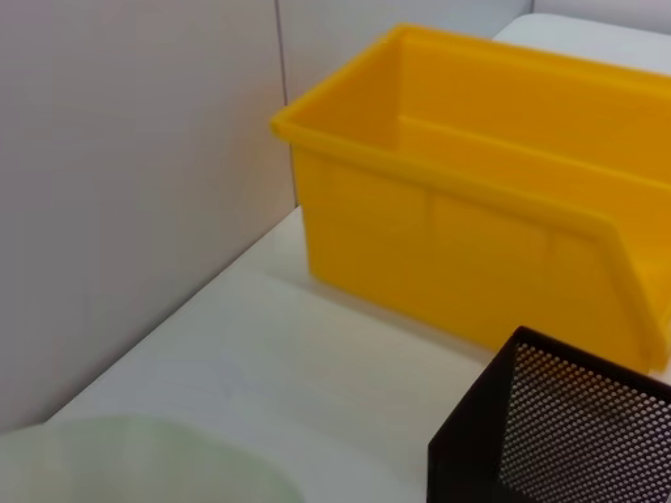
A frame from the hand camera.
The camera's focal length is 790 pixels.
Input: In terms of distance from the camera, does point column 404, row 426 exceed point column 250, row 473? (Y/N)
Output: Y.
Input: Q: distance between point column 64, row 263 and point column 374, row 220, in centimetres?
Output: Around 16.4 centimetres.
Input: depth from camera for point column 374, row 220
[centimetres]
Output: Around 43.5 centimetres.
